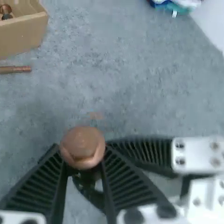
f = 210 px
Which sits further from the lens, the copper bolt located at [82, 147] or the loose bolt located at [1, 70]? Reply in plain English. The loose bolt, it's more distant.
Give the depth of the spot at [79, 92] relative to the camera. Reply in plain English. Somewhere near 33.8 centimeters.
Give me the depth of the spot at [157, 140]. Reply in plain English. The spot at [157, 140] sits about 14.7 centimeters away.
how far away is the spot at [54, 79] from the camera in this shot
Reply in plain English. Looks like 32.7 centimeters.
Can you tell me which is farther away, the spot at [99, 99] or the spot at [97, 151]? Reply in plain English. The spot at [99, 99] lies farther out.
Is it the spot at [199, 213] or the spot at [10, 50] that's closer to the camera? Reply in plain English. The spot at [199, 213] is in front.
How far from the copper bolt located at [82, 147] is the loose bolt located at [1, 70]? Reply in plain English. Looks like 23.7 centimeters.
